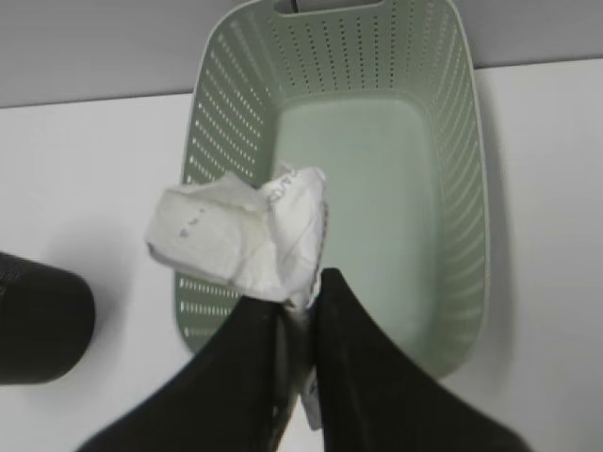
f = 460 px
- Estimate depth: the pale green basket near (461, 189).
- ~0.258 metres
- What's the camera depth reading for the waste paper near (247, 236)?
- ~0.098 metres
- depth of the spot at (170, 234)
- ~0.092 metres
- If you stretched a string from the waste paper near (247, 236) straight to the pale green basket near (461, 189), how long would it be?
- ~0.189 metres
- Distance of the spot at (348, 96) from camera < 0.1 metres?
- No
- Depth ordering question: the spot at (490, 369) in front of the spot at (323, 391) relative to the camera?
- No
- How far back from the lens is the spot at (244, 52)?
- ~0.295 metres
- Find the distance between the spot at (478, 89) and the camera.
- ~0.320 metres
